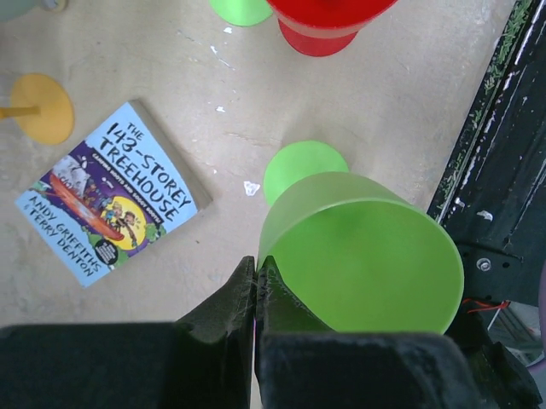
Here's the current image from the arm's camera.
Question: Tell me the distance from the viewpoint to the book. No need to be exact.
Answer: 354 mm.

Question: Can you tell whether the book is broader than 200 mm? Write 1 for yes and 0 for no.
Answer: 0

